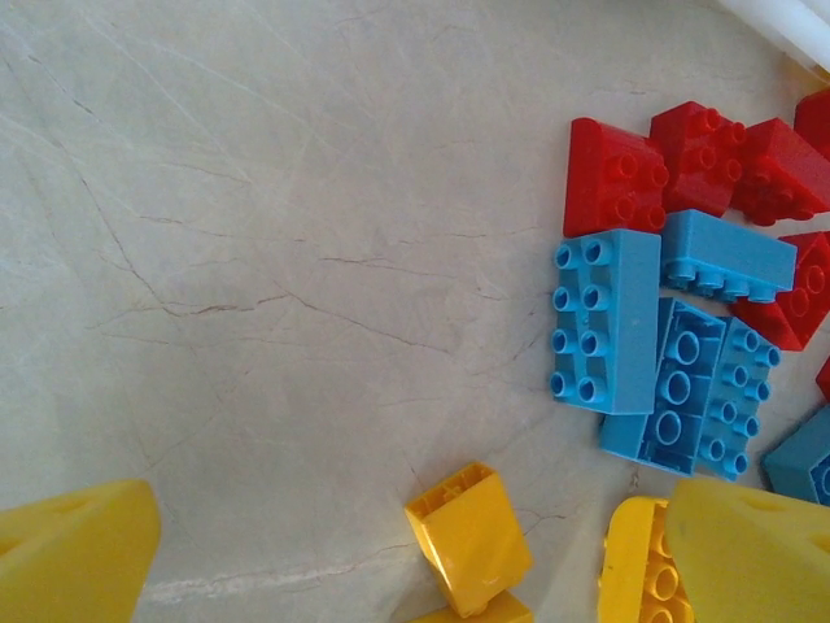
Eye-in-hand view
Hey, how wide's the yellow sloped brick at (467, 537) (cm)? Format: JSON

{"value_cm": 3.3}

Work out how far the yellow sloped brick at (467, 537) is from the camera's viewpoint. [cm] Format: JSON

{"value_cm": 16.6}

